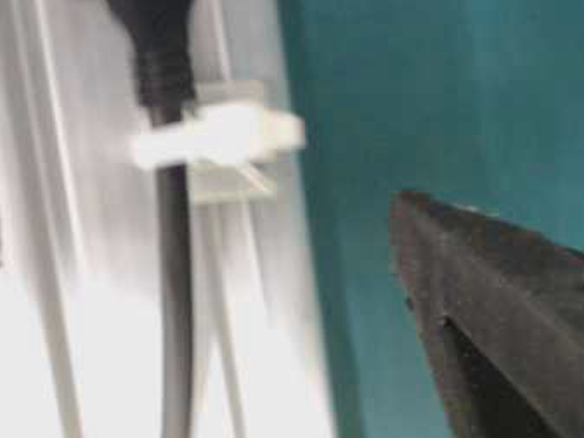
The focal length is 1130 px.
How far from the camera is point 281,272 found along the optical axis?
206 millimetres

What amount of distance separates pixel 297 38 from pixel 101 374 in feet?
0.25

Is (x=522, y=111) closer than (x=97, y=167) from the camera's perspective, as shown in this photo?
No

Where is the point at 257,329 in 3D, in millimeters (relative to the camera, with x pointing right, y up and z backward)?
(-6, -20, -206)

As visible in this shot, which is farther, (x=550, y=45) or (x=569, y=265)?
(x=550, y=45)

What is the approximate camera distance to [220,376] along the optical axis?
20.6cm

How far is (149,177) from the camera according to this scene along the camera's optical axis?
203mm

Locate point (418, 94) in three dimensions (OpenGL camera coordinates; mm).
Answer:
(25, 25, -228)

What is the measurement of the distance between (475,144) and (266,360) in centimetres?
6.4

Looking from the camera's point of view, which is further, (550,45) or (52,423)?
(550,45)

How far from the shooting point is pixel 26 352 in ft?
0.65

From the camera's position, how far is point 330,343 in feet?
0.76

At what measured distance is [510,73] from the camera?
23.1 cm

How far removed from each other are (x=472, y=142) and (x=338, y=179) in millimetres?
28

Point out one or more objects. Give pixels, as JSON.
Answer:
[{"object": "whitish ring", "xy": [210, 137]}]

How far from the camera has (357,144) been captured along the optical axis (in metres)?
0.23

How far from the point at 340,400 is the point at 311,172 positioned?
0.05m

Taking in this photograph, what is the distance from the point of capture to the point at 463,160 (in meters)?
0.23
